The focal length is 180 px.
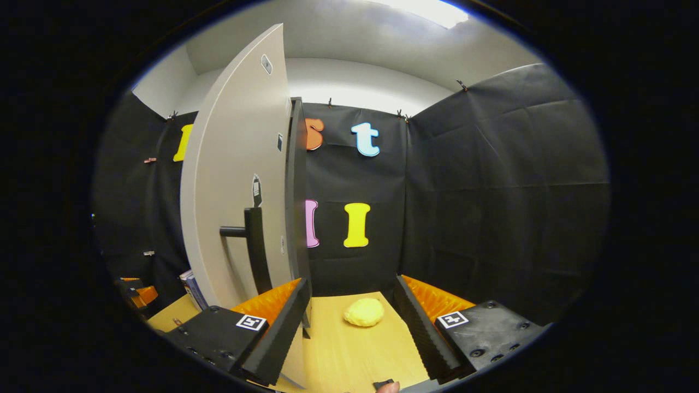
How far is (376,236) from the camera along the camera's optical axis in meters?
0.97

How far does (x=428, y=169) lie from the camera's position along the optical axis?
840 millimetres

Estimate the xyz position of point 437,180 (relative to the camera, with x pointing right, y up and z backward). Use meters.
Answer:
(0.426, 0.109, -0.782)

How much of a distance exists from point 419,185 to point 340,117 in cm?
64.6

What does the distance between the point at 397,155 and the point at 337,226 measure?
1.959ft

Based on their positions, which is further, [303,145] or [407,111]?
[407,111]

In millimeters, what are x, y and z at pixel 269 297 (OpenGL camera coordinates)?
(-57, -78, -97)

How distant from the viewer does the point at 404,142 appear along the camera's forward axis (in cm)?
103.2

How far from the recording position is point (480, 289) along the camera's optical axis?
0.46m

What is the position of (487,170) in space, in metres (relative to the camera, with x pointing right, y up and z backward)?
(0.512, 0.127, -0.501)

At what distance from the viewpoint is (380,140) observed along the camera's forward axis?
3.253 ft

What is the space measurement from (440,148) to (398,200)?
1.371 feet

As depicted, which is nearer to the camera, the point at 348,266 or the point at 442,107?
the point at 442,107

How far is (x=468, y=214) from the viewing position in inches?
23.35

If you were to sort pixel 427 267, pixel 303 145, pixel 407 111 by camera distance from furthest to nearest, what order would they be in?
1. pixel 407 111
2. pixel 427 267
3. pixel 303 145

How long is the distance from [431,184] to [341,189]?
0.47 metres

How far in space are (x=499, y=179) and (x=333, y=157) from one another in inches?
31.32

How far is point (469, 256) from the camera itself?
0.56 metres

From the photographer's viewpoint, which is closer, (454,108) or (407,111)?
(454,108)

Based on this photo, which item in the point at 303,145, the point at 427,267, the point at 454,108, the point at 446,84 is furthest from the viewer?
the point at 446,84

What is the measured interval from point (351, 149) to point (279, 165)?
0.68 m

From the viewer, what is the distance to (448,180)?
712mm

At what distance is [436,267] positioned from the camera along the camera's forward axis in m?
0.72
